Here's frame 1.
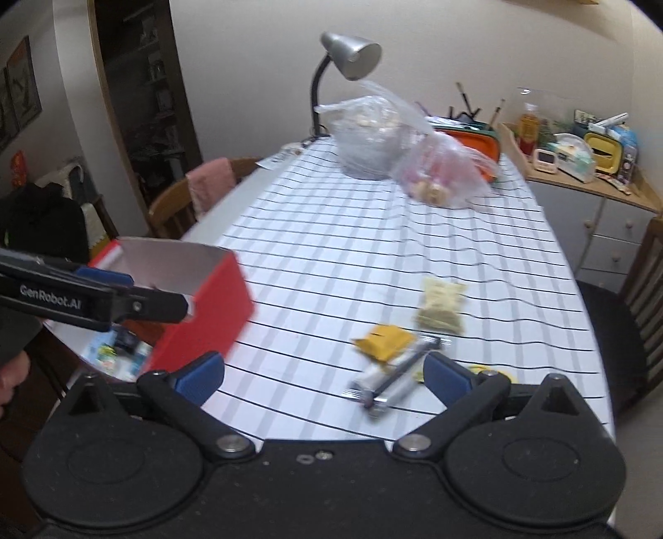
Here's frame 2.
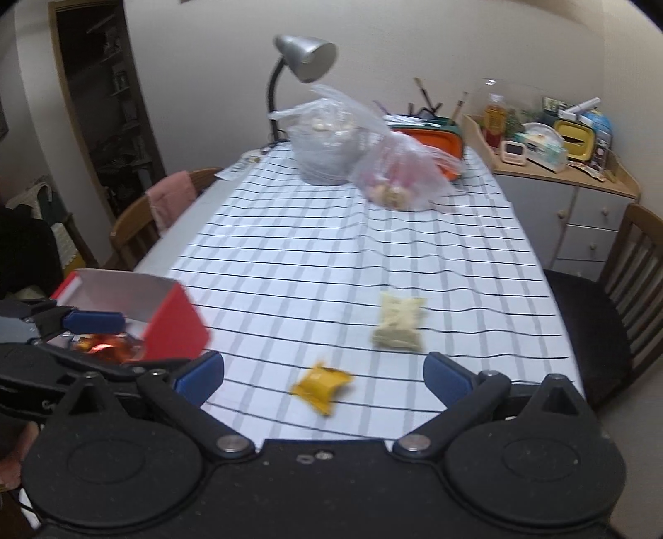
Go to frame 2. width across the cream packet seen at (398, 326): 0.051 m.
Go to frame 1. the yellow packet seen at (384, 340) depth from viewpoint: 0.347 m.
